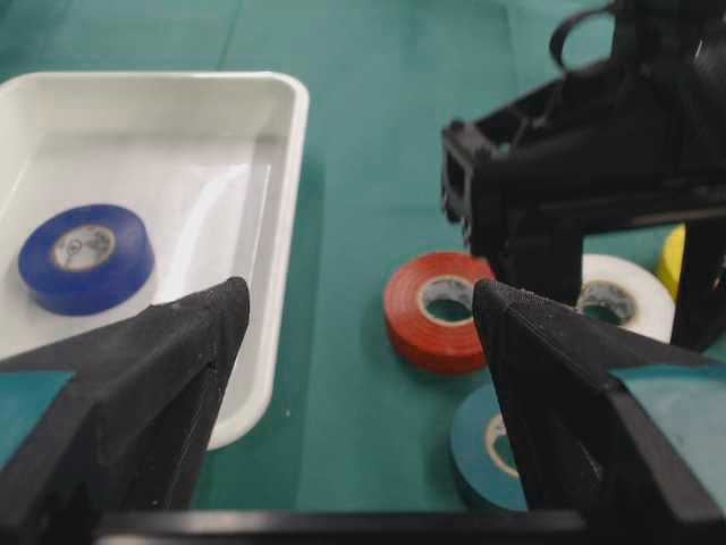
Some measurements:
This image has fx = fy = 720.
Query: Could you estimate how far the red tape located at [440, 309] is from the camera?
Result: Around 42 centimeters
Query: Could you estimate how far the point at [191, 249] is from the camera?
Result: Around 46 centimeters
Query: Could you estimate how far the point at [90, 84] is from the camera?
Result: Around 51 centimeters
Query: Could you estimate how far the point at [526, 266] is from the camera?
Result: Around 25 centimeters
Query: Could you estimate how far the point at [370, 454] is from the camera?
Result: Around 36 centimeters
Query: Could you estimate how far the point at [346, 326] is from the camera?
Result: Around 42 centimeters
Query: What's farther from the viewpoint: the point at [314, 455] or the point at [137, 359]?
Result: The point at [314, 455]
